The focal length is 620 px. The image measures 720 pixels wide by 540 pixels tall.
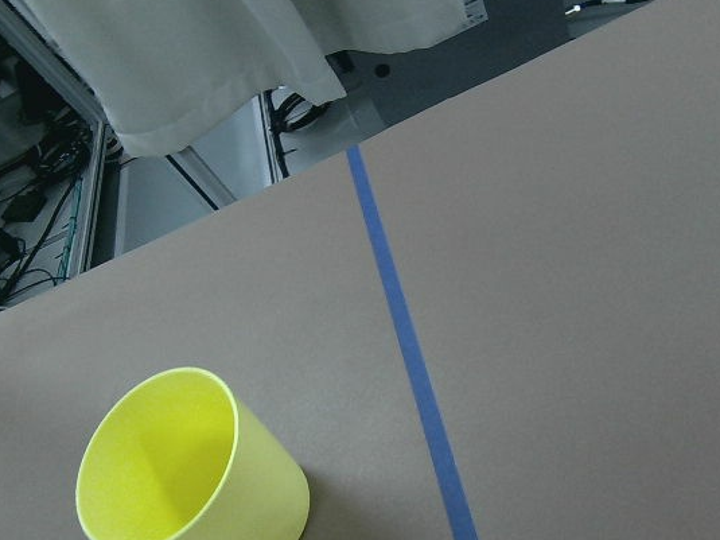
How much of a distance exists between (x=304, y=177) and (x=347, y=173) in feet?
0.118

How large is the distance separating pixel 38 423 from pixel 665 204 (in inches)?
16.40

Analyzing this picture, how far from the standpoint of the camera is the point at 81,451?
0.397 metres

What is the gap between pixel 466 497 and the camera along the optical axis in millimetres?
280

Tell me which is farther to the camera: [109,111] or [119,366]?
[109,111]

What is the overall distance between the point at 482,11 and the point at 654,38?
3.140ft

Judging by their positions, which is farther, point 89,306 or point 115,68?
point 115,68

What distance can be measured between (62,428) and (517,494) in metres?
0.302

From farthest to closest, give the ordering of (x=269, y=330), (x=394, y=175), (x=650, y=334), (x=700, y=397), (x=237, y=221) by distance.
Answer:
(x=237, y=221)
(x=394, y=175)
(x=269, y=330)
(x=650, y=334)
(x=700, y=397)

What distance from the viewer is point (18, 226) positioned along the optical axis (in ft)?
7.150

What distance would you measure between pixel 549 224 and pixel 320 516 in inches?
7.75

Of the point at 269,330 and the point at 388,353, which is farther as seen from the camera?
the point at 269,330

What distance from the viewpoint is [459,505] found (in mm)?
279

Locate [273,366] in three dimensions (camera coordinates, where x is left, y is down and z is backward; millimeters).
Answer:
(51, 58, -371)

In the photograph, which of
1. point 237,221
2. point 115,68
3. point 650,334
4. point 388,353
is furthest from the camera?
point 115,68

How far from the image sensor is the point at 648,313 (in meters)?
0.296

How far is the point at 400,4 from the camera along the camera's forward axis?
3.000 ft

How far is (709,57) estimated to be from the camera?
0.369 meters

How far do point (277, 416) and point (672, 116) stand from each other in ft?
0.921

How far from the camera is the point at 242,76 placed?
3.476ft

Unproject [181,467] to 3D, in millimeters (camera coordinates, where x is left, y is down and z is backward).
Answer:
(87, 97, -305)

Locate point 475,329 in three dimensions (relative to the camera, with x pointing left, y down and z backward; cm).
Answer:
(-6.1, 3.1, -33.0)

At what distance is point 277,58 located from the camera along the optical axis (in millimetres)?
1013
